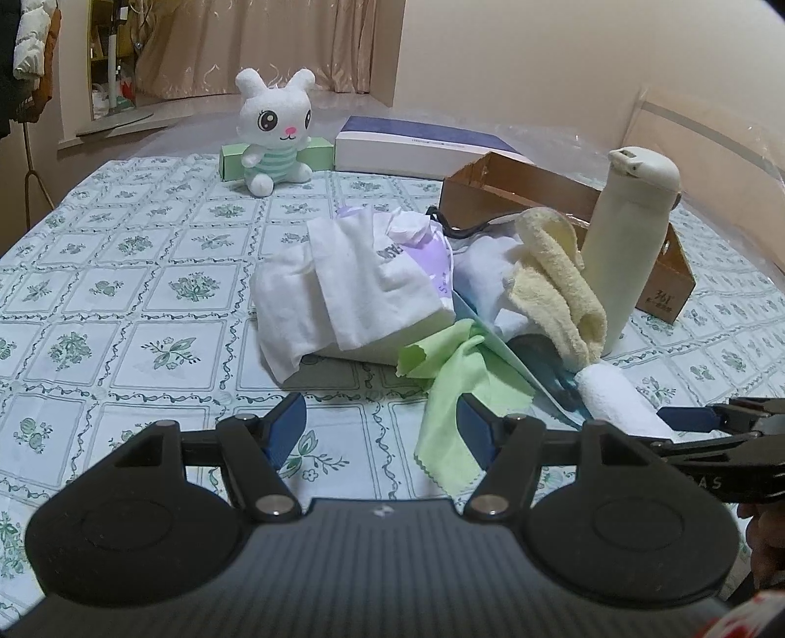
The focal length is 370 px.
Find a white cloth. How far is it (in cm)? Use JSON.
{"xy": [347, 293], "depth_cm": 19.7}
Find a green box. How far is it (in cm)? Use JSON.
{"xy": [320, 153], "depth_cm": 56.6}
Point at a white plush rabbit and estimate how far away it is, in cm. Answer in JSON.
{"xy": [274, 116], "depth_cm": 42.0}
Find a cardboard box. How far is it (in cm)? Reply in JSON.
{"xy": [489, 196], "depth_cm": 39.5}
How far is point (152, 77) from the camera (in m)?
1.455
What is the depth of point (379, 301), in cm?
20.2
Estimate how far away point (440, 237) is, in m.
0.299
